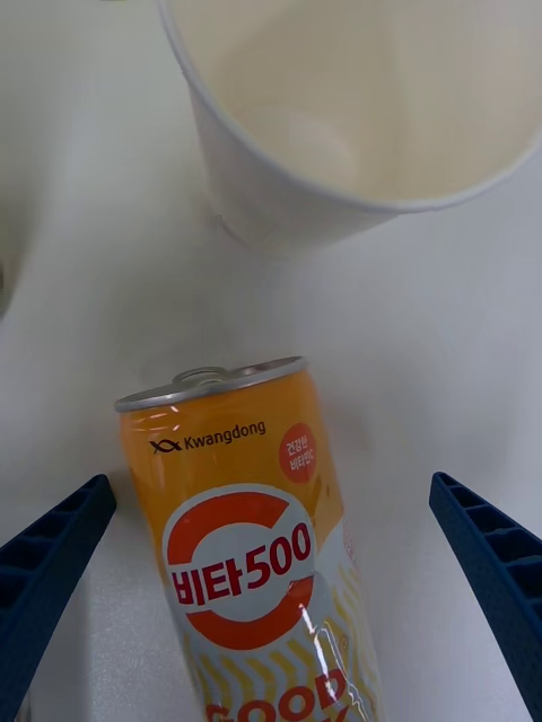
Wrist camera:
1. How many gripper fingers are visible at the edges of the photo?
Two gripper fingers
2. Nearer to camera: point (302,595), or point (180,669)?
The closer one is point (302,595).
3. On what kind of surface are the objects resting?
A plain white surface
4. Quick one: depth of the white table at pixel (101,282)?
It's roughly 0.140 m from the lens.
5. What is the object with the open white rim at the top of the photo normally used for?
It is normally used for holding a beverage for drinking.
